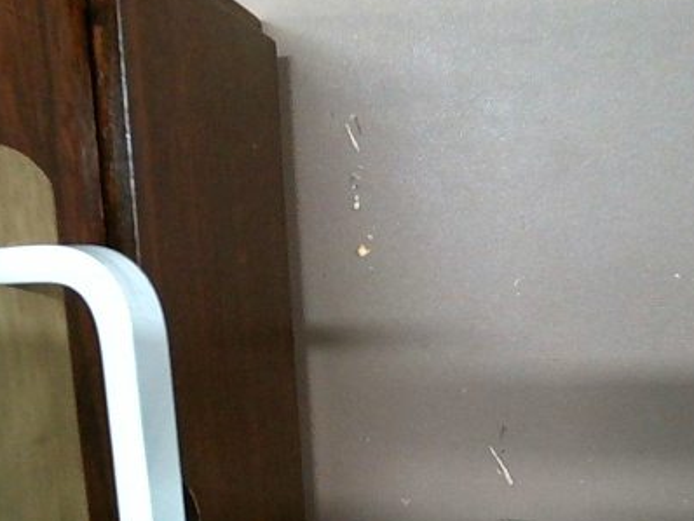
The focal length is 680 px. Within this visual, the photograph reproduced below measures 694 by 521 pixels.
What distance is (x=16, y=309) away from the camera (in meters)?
0.14

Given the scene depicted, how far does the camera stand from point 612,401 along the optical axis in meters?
0.24

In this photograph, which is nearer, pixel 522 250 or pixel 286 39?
pixel 522 250

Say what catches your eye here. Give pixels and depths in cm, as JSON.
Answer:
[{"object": "handle", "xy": [149, 480], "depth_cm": 12.3}]

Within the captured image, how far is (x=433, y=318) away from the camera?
0.867 ft

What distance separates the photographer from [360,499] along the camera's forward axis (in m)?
0.28

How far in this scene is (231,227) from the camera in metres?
0.22

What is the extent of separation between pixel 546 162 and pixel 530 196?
13mm

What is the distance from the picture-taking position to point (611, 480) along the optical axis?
0.24 metres

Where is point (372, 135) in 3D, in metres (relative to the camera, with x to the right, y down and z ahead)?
(0.010, -0.048, 0.270)

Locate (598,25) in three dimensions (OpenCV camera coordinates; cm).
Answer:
(8.7, -8.1, 24.3)

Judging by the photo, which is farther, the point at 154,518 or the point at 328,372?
the point at 328,372

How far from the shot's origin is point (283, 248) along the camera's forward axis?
26.6 cm

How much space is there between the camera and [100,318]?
12.4 cm

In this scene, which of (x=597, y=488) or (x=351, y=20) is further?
(x=351, y=20)

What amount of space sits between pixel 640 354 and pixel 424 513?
0.10 metres

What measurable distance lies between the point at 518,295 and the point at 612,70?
8.4 cm

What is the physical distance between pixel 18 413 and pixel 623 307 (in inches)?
7.85
